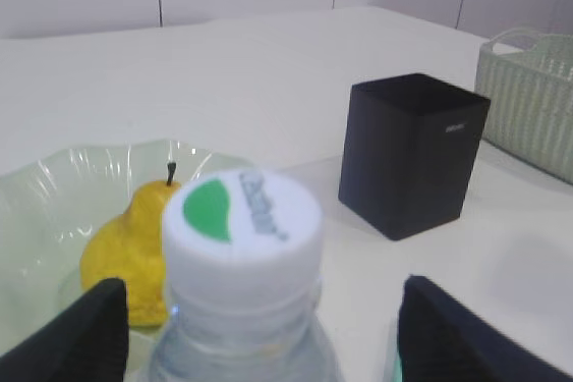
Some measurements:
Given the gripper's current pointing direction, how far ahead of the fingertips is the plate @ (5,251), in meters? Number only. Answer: 0.185
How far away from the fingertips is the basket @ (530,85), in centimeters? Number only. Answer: 45.0
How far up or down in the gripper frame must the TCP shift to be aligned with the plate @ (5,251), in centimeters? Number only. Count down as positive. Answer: 8.6
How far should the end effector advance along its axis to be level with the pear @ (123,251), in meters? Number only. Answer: 0.150
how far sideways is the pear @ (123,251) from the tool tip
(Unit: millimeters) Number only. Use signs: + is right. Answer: -77
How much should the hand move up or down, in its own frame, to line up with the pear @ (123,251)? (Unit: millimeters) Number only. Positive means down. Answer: 66
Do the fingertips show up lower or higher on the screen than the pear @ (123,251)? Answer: lower
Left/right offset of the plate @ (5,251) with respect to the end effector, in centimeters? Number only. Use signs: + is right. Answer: -16.3
